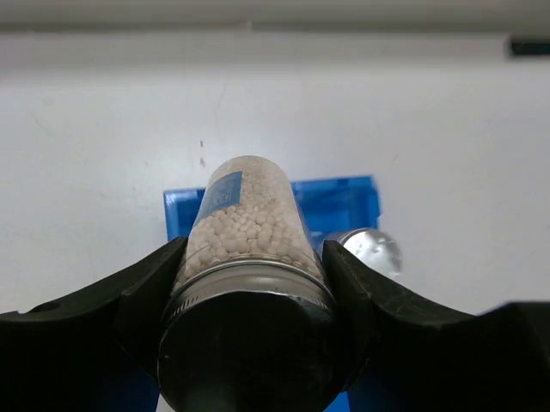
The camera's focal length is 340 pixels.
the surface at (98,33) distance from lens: 43.0 centimeters.
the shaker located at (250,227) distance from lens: 11.7 centimeters.
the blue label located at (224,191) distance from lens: 15.5 centimeters.
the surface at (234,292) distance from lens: 8.6 centimeters.
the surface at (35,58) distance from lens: 41.3 centimeters.
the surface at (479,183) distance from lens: 49.9 centimeters.
